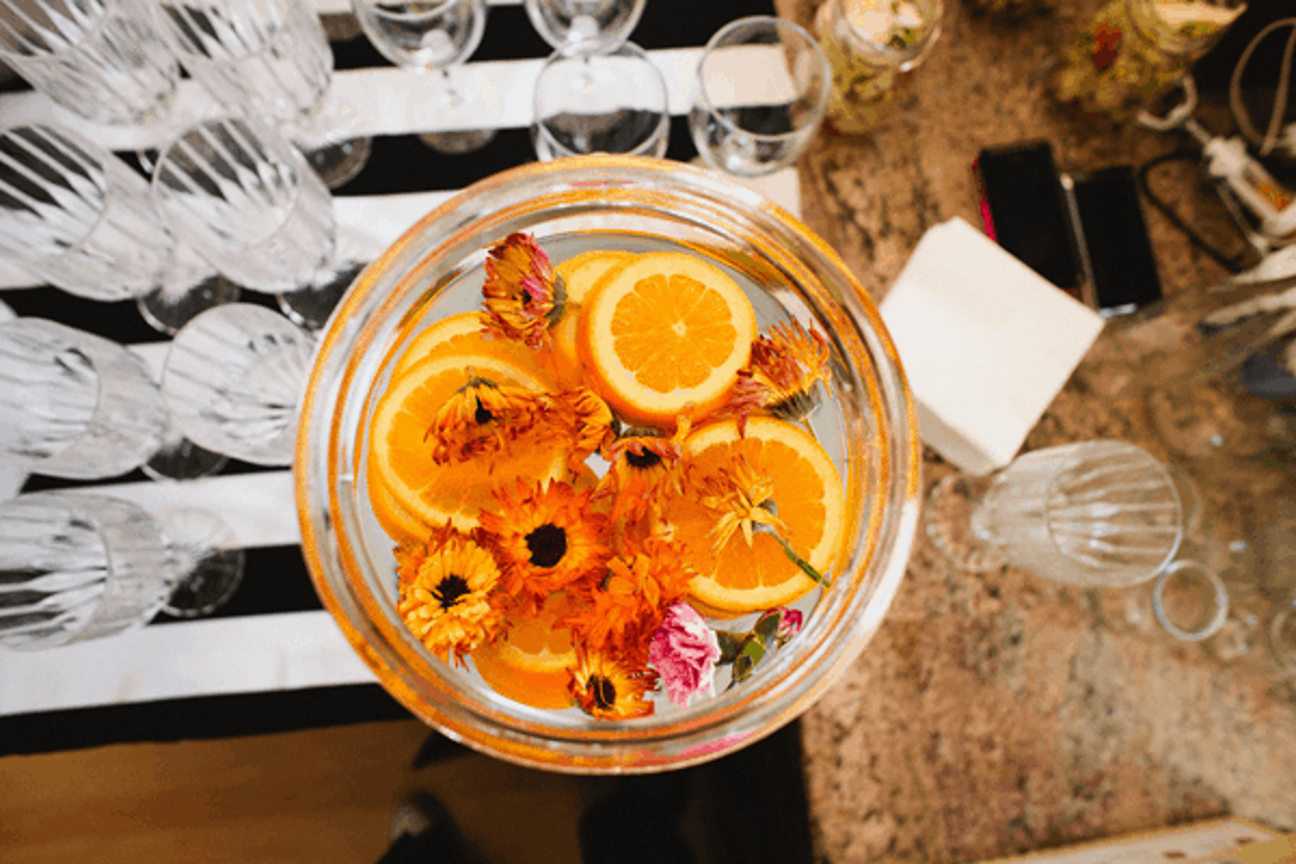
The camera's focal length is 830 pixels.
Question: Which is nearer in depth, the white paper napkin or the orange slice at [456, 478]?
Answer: the orange slice

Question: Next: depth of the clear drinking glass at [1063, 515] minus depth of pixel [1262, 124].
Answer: -76 millimeters

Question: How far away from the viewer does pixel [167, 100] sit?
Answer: 482 millimeters

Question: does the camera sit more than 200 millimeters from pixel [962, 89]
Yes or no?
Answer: yes

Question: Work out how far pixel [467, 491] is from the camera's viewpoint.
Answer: 299 millimeters

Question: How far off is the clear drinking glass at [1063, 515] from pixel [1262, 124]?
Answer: 308 millimeters

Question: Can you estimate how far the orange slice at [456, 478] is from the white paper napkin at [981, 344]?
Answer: 319 millimeters

